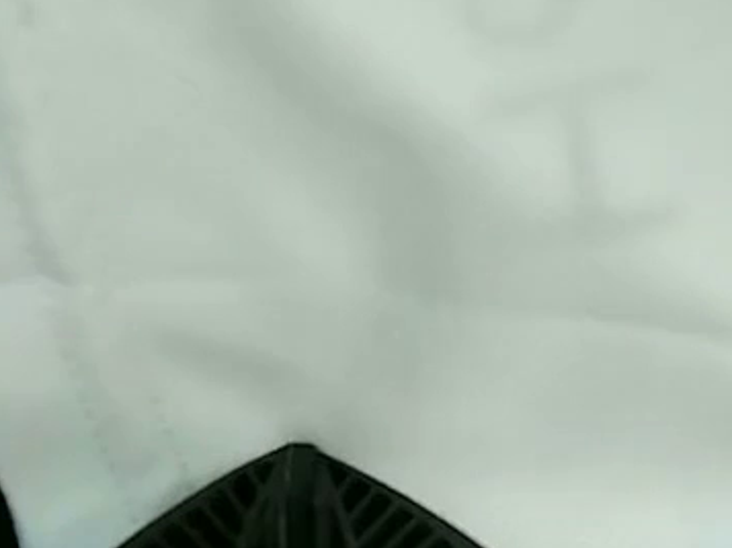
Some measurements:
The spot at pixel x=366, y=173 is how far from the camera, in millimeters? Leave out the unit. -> 144
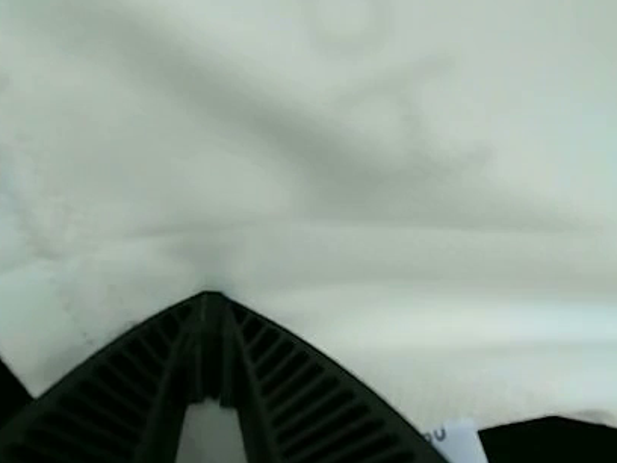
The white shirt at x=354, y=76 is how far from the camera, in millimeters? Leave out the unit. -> 146
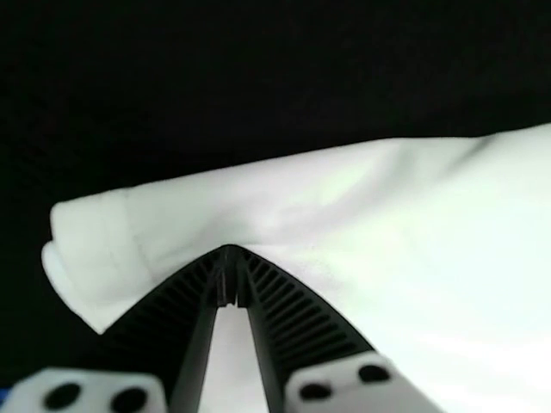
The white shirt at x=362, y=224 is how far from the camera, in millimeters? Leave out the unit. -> 151
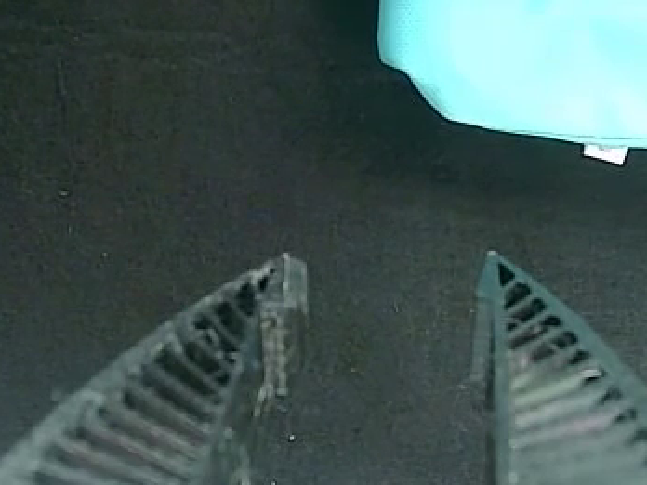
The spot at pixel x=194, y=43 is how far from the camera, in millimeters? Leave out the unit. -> 275
